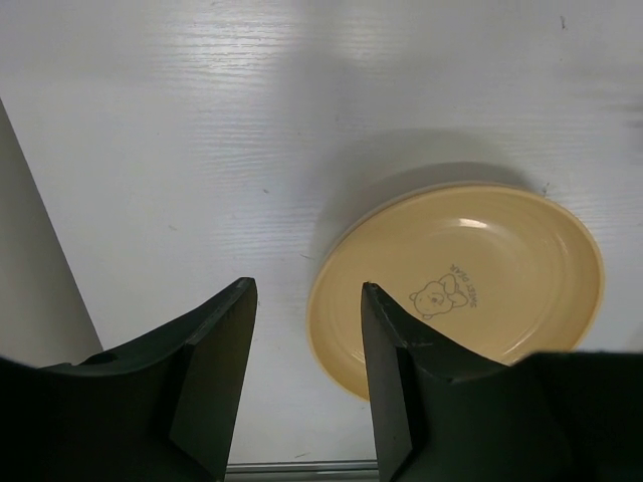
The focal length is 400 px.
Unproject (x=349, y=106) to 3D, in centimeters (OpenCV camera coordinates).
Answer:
(1.6, -8.2, 23.5)

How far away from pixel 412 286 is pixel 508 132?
0.402 ft

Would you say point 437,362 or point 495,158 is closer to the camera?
point 437,362

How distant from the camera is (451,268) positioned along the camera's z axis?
0.936 feet

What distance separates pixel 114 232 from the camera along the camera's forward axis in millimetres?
274

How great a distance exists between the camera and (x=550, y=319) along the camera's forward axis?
29.2cm

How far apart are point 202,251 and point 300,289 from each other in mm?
77

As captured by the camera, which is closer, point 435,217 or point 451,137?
point 451,137

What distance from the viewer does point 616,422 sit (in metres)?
0.030

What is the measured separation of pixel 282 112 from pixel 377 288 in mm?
145

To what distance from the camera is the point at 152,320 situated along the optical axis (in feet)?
1.023

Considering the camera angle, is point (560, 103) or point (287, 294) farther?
point (287, 294)

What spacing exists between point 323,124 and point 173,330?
0.177 m

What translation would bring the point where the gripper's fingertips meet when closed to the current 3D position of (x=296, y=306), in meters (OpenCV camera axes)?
(-0.013, 0.031, 0.157)

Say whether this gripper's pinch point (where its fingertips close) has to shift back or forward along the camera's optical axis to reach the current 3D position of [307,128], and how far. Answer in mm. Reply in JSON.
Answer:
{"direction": "forward", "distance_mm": 91}

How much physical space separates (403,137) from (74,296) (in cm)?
27.0

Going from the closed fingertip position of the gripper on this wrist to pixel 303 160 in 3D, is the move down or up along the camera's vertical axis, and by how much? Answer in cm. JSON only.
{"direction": "up", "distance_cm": 7.0}

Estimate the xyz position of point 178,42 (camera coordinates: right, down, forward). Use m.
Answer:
(-0.080, -0.112, 0.217)

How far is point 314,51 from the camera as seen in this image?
0.722 feet

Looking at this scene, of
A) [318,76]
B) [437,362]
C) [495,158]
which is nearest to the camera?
[437,362]

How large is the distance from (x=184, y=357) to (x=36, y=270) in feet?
0.895

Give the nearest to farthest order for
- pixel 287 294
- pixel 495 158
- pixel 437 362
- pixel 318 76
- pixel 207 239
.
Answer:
1. pixel 437 362
2. pixel 318 76
3. pixel 495 158
4. pixel 207 239
5. pixel 287 294

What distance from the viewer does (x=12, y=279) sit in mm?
279

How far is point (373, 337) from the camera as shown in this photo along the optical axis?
0.369ft

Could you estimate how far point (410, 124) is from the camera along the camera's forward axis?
240 mm

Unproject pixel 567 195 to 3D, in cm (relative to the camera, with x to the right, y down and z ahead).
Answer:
(16.5, -3.3, 26.3)

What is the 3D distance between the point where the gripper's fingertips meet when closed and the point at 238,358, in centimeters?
3.7
